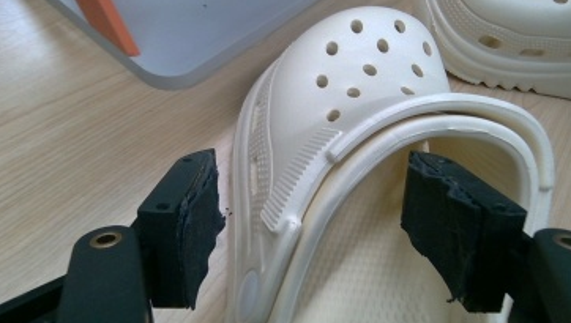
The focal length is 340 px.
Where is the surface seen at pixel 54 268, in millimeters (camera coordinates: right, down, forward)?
(-102, 47, 146)

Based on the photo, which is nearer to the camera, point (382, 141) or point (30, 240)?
point (382, 141)

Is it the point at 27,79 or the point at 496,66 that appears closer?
the point at 27,79

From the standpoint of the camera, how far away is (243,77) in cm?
22.9

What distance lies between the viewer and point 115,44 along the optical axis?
20.2 centimetres

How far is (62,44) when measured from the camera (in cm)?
21.1

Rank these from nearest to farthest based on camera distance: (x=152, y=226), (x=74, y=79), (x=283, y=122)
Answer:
(x=152, y=226), (x=283, y=122), (x=74, y=79)

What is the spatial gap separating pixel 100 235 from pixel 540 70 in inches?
12.55

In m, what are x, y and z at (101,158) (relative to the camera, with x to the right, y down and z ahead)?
(-0.097, -0.002, 0.178)

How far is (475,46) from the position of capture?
0.253 m

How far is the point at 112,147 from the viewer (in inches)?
7.19

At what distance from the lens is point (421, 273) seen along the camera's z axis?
0.472ft

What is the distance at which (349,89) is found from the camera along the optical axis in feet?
0.505

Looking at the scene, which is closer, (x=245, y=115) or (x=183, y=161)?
(x=183, y=161)

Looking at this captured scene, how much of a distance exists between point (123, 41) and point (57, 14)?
2.69 inches

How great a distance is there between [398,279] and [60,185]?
0.545ft

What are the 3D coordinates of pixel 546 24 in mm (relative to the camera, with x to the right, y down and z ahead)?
(179, -94, 240)

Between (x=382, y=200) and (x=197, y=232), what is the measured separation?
0.297 feet

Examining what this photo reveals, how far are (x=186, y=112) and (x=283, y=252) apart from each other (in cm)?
14.1

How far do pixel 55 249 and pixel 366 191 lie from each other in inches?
5.54

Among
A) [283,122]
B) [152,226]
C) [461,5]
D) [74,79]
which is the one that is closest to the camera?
[152,226]

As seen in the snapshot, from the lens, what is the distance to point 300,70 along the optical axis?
160mm

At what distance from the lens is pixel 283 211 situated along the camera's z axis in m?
0.088
